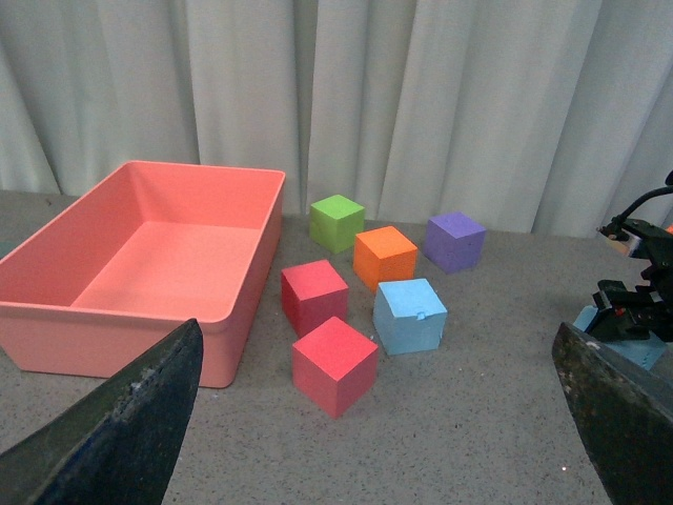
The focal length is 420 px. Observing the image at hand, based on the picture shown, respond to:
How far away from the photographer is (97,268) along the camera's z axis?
553 millimetres

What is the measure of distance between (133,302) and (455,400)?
393 mm

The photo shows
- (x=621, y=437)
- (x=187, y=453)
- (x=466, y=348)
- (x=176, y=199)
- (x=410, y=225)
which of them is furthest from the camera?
(x=410, y=225)

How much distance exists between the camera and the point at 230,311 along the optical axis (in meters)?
0.367

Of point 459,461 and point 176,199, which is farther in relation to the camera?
point 176,199

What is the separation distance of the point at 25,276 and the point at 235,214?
0.976 ft

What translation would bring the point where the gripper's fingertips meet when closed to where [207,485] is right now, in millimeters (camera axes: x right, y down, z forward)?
(-112, 162, 234)

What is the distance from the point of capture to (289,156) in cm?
68.5

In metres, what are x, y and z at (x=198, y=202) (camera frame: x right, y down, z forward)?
(-0.215, -0.087, 0.654)

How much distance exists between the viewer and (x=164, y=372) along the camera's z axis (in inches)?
3.13

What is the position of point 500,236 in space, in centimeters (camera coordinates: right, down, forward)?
(28.0, -3.8, 71.4)

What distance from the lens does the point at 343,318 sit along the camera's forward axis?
1.609ft

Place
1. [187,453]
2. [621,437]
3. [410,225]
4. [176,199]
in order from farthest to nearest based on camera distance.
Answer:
[410,225] > [176,199] > [187,453] > [621,437]

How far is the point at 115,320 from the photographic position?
358 millimetres

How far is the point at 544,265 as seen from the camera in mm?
644

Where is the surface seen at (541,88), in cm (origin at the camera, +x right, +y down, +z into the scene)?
(28.6, -23.7, 58.1)

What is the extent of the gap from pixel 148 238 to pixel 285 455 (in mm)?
419

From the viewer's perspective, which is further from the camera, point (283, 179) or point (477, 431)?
point (283, 179)

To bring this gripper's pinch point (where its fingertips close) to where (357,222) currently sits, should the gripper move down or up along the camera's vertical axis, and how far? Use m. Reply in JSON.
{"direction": "up", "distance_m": 0.076}

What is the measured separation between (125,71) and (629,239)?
0.682 meters

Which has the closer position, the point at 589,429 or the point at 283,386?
the point at 589,429

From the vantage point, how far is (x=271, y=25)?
57.6 centimetres

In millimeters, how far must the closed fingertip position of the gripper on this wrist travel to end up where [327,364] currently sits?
282

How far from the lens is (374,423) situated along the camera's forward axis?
39.2 centimetres

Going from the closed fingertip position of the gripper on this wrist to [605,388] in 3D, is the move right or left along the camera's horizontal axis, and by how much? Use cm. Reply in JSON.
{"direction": "right", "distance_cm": 4.4}

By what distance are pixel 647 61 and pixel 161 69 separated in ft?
2.253

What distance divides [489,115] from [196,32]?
0.439m
